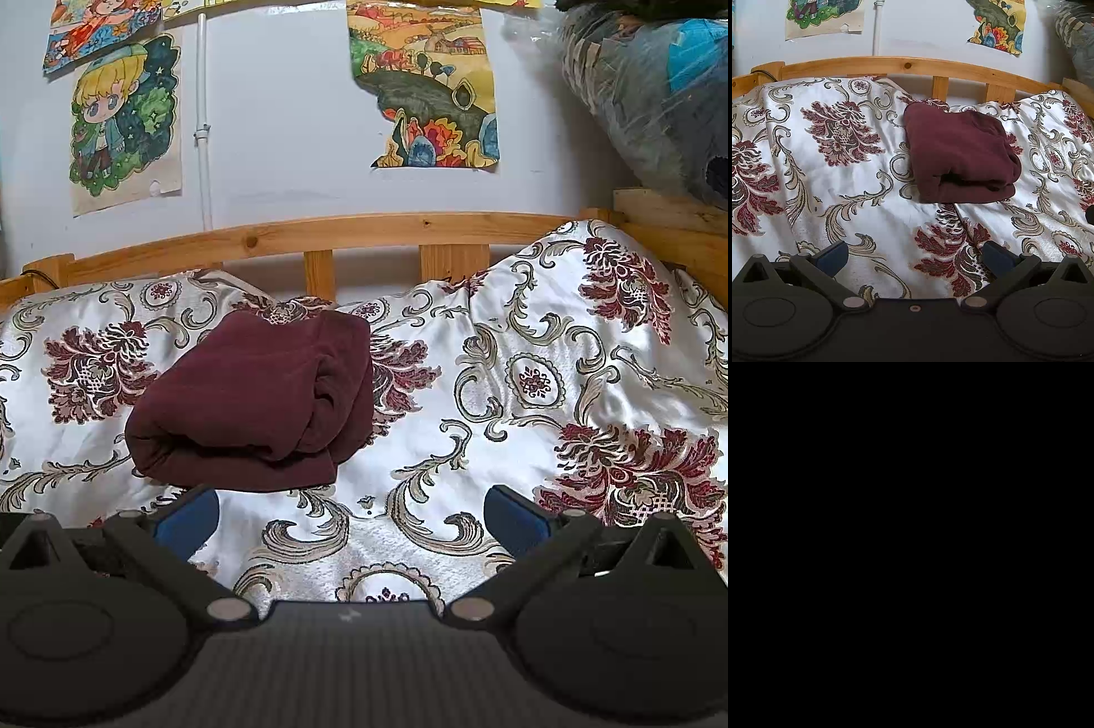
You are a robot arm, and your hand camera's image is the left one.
the wooden side rail near x=683, y=236 ↔ the surface at x=236, y=483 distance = 65.8cm
the surface at x=583, y=243 ↔ the surface at x=65, y=173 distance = 94.8cm
the surface at x=228, y=529 ↔ the surface at x=511, y=78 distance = 84.0cm
the surface at x=13, y=228 ↔ the surface at x=410, y=449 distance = 94.9cm
